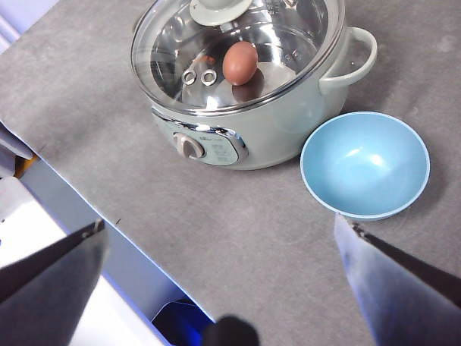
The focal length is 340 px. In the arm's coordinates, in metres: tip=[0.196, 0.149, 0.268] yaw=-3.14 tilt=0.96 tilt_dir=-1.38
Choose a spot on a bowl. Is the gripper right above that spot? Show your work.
Bowl: pixel (365, 165)
Going straight down, the gripper lands at: (285, 322)
Offset right in the image ≈ 0.104 m
Offset up in the image ≈ 0.155 m
Image right, in the arm's axes = (cos(yaw), sin(yaw)) = (cos(-3.14), sin(-3.14)) = (-1.000, -0.002)
Image up, in the arm's axes = (-sin(yaw), cos(yaw)) = (0.002, -1.000)
Move = offset right · image right + offset up · image up = 0.104 · (-1.000, -0.002) + 0.155 · (0.002, -1.000) = (-0.104, -0.155) m
New position = tip + move = (0.196, 0.149) + (-0.104, -0.155) = (0.092, -0.006) m
Distance to move = √((-0.104)² + (-0.155)²) = 0.187 m
Lined up (within 0.02 m)? 0.187 ≥ 0.02, so no
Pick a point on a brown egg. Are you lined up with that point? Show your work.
Brown egg: pixel (239, 67)
Going straight down, the gripper lands at: (285, 322)
Offset right in the image ≈ -0.025 m
Offset up in the image ≈ 0.270 m
Image right, in the arm's axes = (cos(yaw), sin(yaw)) = (cos(-3.14), sin(-3.14)) = (-1.000, -0.002)
Image up, in the arm's axes = (-sin(yaw), cos(yaw)) = (0.002, -1.000)
Move = offset right · image right + offset up · image up = -0.025 · (-1.000, -0.002) + 0.270 · (0.002, -1.000) = (0.026, -0.270) m
New position = tip + move = (0.196, 0.149) + (0.026, -0.270) = (0.222, -0.121) m
Distance to move = √(0.026² + (-0.270)²) = 0.271 m
Lined up (within 0.02 m)? 0.271 ≥ 0.02, so no
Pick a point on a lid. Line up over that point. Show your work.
Lid: pixel (291, 20)
Going straight down, the gripper lands at: (285, 322)
Offset right in the image ≈ 0.045 m
Offset up in the image ≈ 0.332 m
Image right, in the arm's axes = (cos(yaw), sin(yaw)) = (cos(-3.14), sin(-3.14)) = (-1.000, -0.002)
Image up, in the arm's axes = (-sin(yaw), cos(yaw)) = (0.002, -1.000)
Move = offset right · image right + offset up · image up = 0.045 · (-1.000, -0.002) + 0.332 · (0.002, -1.000) = (-0.044, -0.332) m
New position = tip + move = (0.196, 0.149) + (-0.044, -0.332) = (0.152, -0.183) m
Distance to move = √((-0.044)² + (-0.332)²) = 0.335 m
Already lined up (within 0.02 m)? 0.335 ≥ 0.02, so no
